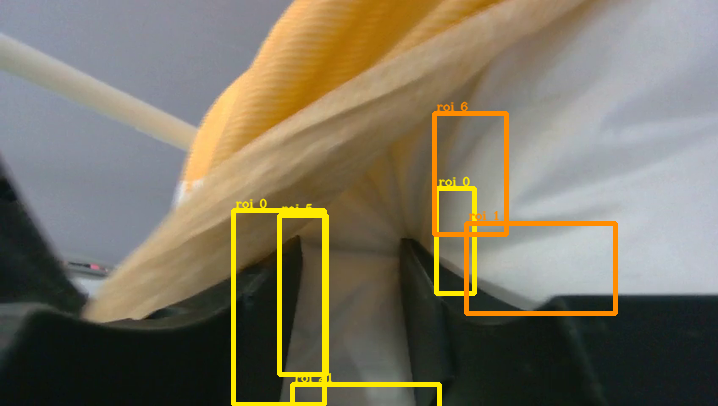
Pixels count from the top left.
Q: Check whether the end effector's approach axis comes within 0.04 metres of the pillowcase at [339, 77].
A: No
